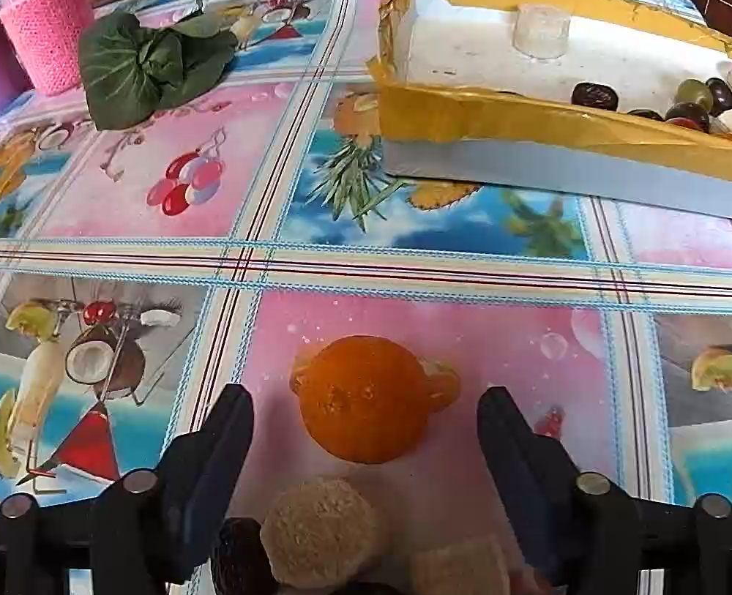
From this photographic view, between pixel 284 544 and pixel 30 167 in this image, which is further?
pixel 30 167

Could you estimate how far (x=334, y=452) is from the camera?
0.119 metres

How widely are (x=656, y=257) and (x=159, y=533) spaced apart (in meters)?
0.192

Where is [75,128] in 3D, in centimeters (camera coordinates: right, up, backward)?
(-20.8, 11.8, -25.6)

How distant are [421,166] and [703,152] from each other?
4.74 inches

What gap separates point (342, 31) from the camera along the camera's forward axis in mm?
284

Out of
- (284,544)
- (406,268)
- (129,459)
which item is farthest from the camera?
(406,268)

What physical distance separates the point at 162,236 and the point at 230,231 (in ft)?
0.109

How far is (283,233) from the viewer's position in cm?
17.9

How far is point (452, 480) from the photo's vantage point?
0.403 ft

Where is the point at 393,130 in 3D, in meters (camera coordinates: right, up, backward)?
(0.011, 0.064, -0.165)

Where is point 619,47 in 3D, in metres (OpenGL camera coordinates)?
(0.182, 0.176, -0.247)

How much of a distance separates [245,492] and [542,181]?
0.163 meters

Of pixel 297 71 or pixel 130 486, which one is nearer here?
pixel 130 486

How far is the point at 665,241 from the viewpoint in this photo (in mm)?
162

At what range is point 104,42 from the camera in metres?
0.217

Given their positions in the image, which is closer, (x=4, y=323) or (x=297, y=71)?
(x=4, y=323)

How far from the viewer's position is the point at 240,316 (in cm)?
15.9

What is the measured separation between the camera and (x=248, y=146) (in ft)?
0.700

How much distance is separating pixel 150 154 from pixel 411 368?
0.642ft

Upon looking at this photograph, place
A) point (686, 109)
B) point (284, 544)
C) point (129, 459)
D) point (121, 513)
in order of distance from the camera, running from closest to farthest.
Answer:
1. point (121, 513)
2. point (284, 544)
3. point (129, 459)
4. point (686, 109)

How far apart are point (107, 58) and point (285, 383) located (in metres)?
0.241

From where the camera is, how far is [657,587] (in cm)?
9.4
